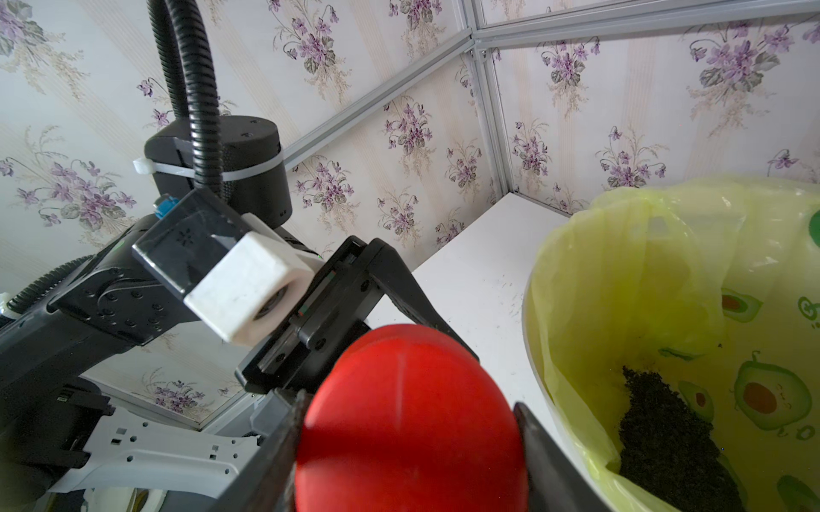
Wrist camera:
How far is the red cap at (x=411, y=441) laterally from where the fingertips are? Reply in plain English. Maybe 1 mm to the left.
